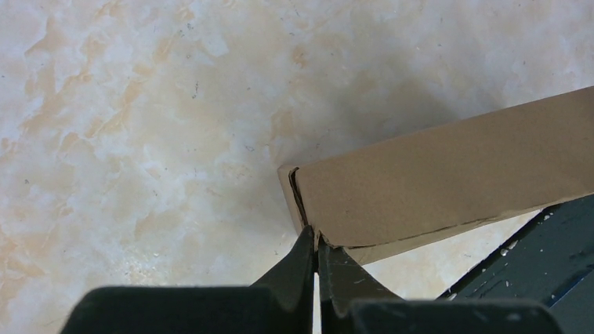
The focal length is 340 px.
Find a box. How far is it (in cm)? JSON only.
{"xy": [467, 176], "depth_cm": 14.4}
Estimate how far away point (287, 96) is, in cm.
23.4
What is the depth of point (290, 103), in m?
0.235
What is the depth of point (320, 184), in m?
0.141
